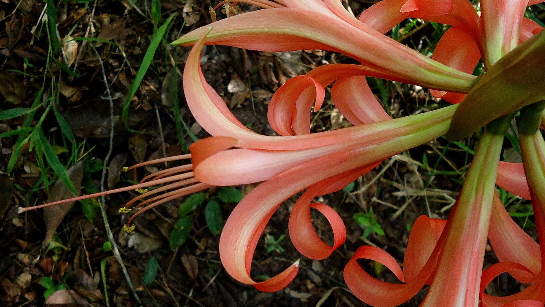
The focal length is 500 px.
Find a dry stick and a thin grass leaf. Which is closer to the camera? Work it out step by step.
Dry stick: at (102, 186), depth ~ 25.5 cm
Thin grass leaf: at (143, 70), depth ~ 21.5 cm
Compare the depths: 21.5 < 25.5
Answer: thin grass leaf
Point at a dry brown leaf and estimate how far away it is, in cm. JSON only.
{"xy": [60, 195], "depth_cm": 25.2}
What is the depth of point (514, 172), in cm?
15.9
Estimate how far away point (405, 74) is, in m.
0.141
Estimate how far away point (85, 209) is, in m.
0.256
